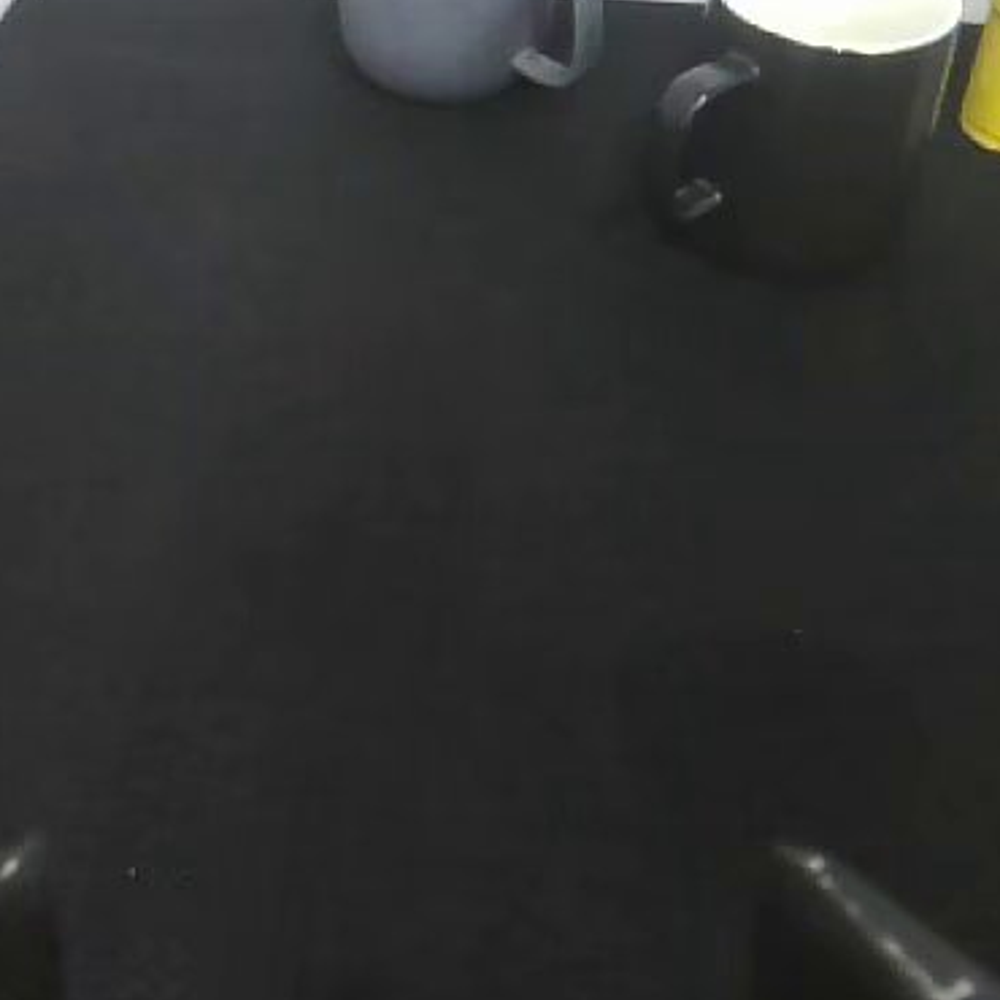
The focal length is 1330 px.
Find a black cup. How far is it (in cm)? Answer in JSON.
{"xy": [814, 125], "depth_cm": 43.9}
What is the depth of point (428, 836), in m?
0.321
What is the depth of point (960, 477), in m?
0.406
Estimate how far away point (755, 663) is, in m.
0.357
